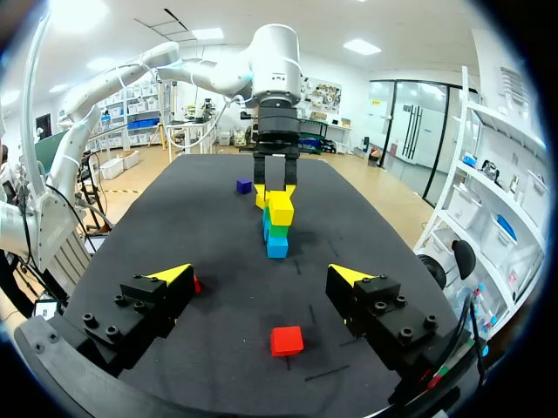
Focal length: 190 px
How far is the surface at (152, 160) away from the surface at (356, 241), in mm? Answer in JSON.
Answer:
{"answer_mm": 3467}
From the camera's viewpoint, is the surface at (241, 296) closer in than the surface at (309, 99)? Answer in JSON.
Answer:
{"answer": true}
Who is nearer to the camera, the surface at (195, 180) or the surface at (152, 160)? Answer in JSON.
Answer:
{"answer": "surface at (195, 180)"}
